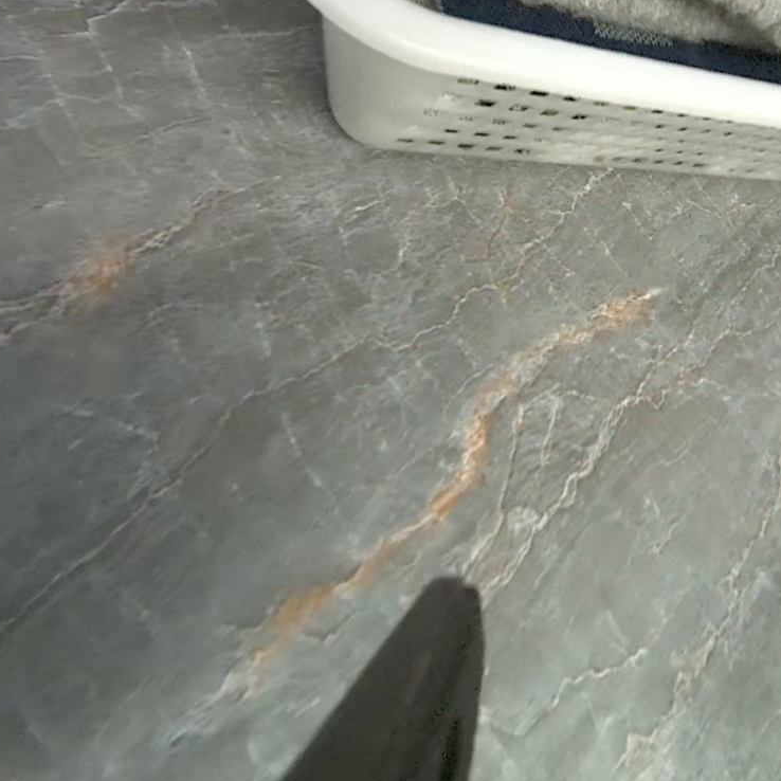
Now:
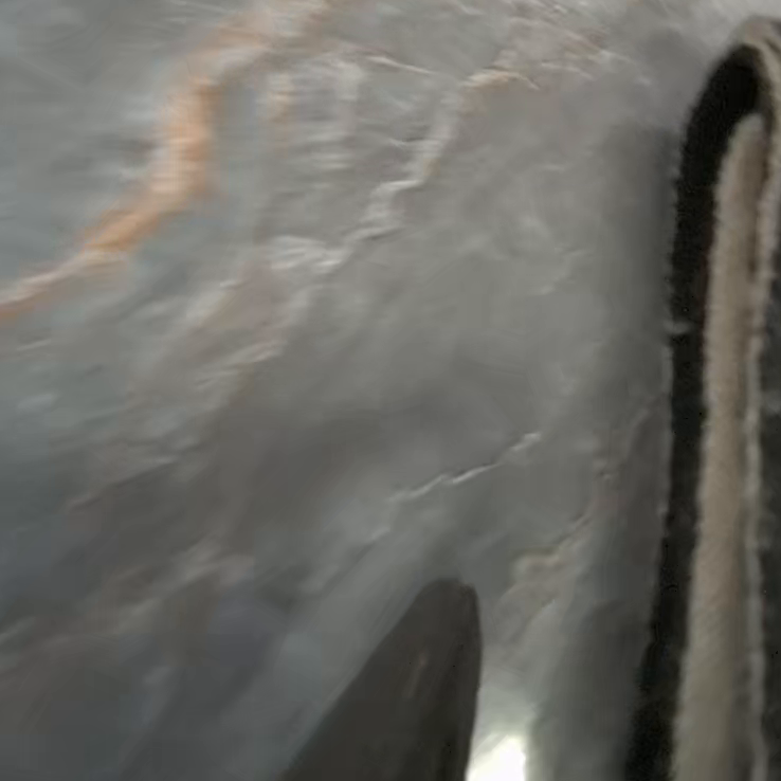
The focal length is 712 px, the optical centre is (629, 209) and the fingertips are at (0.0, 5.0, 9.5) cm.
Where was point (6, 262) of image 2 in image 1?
[397, 518]
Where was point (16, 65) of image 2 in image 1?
[406, 406]
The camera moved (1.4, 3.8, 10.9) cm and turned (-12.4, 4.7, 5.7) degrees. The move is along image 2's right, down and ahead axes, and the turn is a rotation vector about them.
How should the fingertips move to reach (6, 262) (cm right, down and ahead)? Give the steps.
Match in image 1: (397, 518)
Lens distortion: small
Without the rotation = (397, 518) rotated by (12.4, -4.7, -5.7) degrees = (373, 377)
Shift in x = 373 - 6 = 367 px
Pixels from centre = 373 - 629 = -256 px
Depth = (focal length × move right - pixels from centre × move ahead) / shift = (712 × 1.4 - (-256) × 10.9) / 367 = (996.8 - (-2790.4)) / 367 = 3787.2 / 367 = 10.3 cm
Right of the camera = (x - centre x) × depth / focal length = (6 - 629) × 10.3 / 712 = -9.0 cm
Down from the camera = (y - centre y) × depth / focal length = (262 - 209) × 10.3 / 712 = 0.8 cm
From the fingertips = (right, down, depth) - fingertips = (-9.0, 0.8, 10.3) - (0.0, 5.0, 9.5) = (-9.0, -4.2, 0.8) cm
Between the fingers? no
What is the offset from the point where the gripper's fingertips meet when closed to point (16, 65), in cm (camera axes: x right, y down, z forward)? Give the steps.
Match in image 1: (406, 406)
Lens distortion: small
Without the rotation = (406, 406) rotated by (12.4, -4.7, -5.7) degrees = (363, 274)
Shift in x = 363 - 16 = 347 px
Pixels from centre = 363 - 629 = -266 px
Depth = (focal length × move right - pixels from centre × move ahead) / shift = (712 × 1.4 - (-266) × 10.9) / 347 = (996.8 - (-2899.4)) / 347 = 3896.2 / 347 = 11.2 cm
Right of the camera ≈ -9.7 cm
Down from the camera ≈ -2.1 cm
From the fingertips = (right, down, depth) - fingertips = (-9.7, -2.1, 11.2) - (0.0, 5.0, 9.5) = (-9.7, -7.1, 1.7) cm
Between the fingers? no
